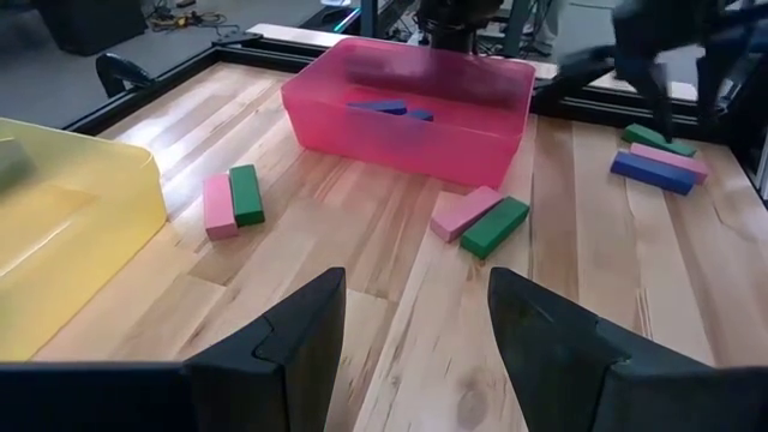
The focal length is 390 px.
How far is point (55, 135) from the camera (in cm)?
33.7
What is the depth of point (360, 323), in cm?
28.7
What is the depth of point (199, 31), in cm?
327.6
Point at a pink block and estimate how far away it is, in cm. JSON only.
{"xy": [451, 221], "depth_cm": 34.8}
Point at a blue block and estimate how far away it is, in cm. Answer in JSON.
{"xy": [636, 167], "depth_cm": 41.8}
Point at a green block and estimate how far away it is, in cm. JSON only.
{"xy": [502, 220], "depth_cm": 34.9}
